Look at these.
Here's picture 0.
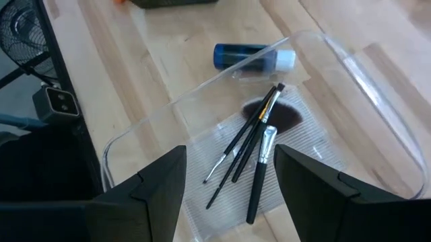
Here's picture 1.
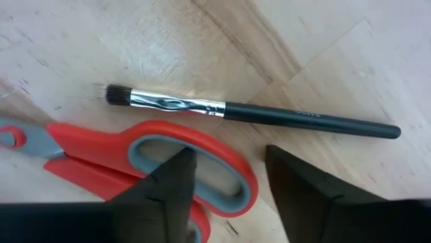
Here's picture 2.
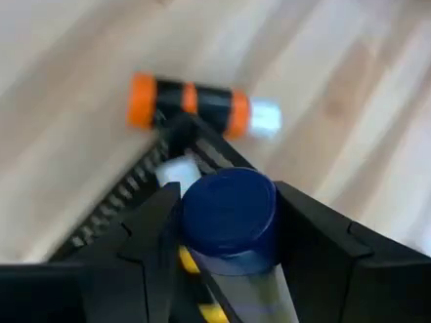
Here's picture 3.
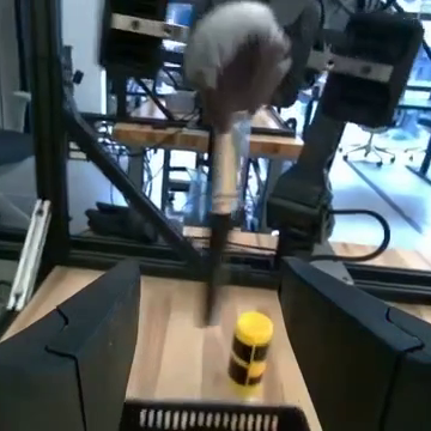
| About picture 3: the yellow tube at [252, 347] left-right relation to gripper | right |
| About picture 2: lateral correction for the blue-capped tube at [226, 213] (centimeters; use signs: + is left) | 0.4 |
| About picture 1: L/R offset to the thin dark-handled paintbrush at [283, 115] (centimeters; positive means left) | -1.8 |
